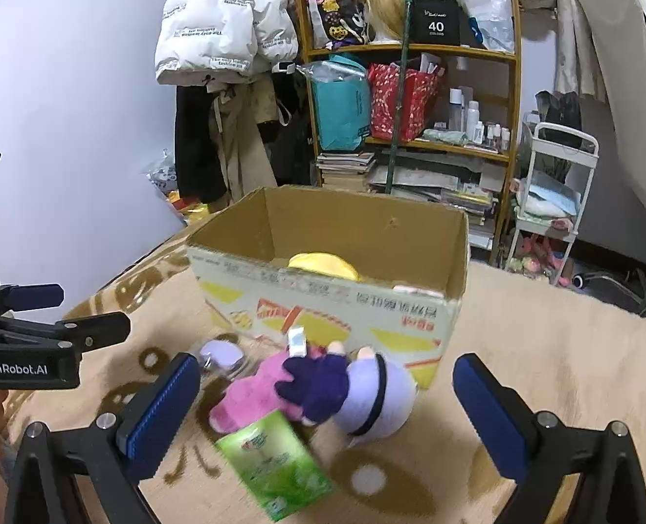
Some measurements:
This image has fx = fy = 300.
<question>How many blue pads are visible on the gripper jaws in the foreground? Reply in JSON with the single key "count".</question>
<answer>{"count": 2}</answer>
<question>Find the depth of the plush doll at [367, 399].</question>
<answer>19.5 cm.</answer>
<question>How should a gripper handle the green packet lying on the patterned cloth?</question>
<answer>Pinch an edge gently, without crushing it.</answer>
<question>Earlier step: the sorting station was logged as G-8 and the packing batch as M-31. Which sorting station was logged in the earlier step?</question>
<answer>Station G-8</answer>
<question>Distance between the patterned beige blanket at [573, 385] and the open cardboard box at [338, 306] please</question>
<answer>26.3 cm.</answer>
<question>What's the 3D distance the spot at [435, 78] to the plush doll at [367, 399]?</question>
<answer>94.9 cm.</answer>
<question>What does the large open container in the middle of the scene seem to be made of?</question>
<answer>It seems to be made of cardboard.</answer>
